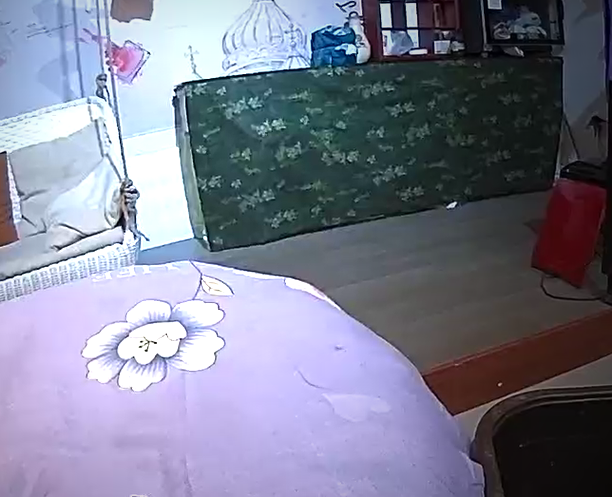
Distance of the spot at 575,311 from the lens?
1.53 m.

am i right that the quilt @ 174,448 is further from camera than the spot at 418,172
No.

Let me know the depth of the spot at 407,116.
2.62 m.

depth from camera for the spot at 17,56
2.46 m.

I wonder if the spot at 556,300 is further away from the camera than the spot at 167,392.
Yes.

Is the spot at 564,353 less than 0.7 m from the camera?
No.

